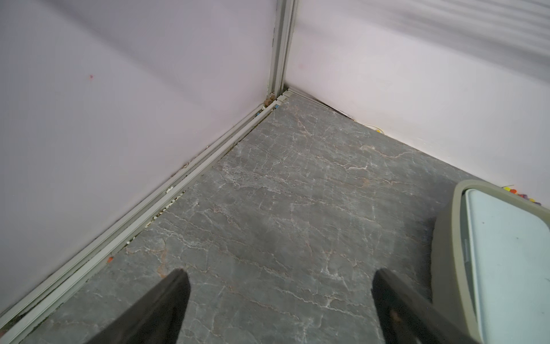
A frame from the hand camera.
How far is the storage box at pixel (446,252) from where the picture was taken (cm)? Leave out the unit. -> 21.5
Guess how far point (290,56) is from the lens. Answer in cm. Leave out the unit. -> 45.4
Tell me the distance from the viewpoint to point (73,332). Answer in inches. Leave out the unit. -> 6.7
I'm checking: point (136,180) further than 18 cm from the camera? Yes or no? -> yes
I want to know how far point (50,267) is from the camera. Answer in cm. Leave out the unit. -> 21.4
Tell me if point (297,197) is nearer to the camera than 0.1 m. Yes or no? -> no
